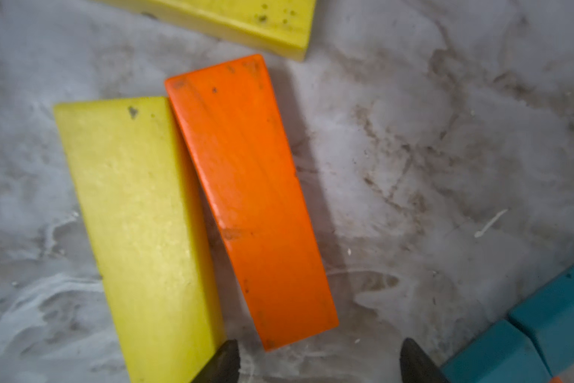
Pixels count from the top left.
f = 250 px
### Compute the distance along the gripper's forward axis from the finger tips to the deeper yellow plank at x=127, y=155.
0.8cm

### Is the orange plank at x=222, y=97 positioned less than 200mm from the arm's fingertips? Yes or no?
yes

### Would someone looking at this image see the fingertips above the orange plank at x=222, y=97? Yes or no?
no

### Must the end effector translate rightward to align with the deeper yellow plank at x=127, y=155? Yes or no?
no

